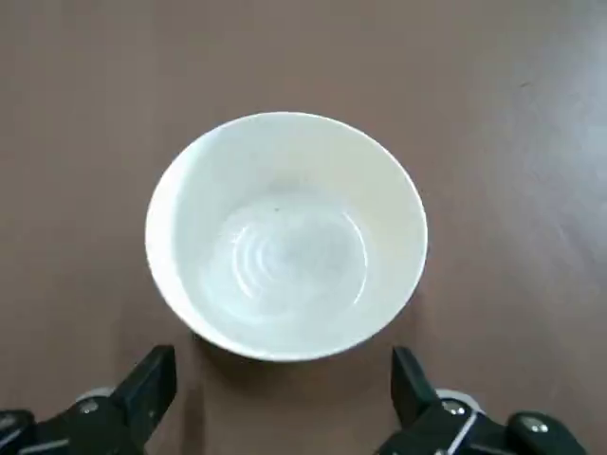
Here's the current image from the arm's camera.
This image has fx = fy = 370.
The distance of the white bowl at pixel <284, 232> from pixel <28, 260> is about 13.5 centimetres.
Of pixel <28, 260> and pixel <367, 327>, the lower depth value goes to pixel <367, 327>.
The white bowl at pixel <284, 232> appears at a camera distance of 20.0 centimetres.
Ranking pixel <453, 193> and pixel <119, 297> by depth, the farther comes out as pixel <453, 193>.
